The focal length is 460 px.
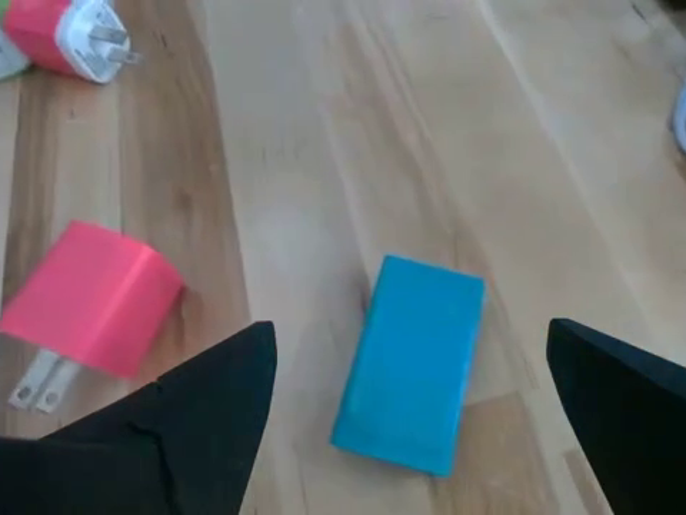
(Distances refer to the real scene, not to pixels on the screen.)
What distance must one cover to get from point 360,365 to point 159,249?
0.304ft

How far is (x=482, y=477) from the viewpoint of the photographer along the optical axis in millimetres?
137

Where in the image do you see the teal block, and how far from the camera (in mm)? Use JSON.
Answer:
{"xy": [410, 364], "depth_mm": 135}

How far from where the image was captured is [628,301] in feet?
0.512

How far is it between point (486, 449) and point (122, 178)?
0.172 meters

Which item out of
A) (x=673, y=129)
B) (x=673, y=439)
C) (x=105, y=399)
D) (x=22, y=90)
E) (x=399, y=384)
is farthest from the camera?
(x=22, y=90)

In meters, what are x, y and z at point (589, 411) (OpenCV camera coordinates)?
(0.048, 0.030, 0.086)

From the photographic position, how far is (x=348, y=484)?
0.140m

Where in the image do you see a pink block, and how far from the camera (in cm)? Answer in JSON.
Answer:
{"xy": [92, 299], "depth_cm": 13.7}

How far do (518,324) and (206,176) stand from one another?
0.134 metres

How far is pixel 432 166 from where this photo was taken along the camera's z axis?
0.612 feet

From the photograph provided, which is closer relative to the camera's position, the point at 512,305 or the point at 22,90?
the point at 512,305

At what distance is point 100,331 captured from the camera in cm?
13.6

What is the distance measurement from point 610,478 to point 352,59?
0.195 metres

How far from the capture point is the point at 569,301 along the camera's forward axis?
0.518 feet

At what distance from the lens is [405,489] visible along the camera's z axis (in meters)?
0.138

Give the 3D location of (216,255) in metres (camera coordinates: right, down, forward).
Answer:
(-0.047, -0.001, 0.177)

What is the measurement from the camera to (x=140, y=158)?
19.9cm

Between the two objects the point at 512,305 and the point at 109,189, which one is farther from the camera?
the point at 109,189
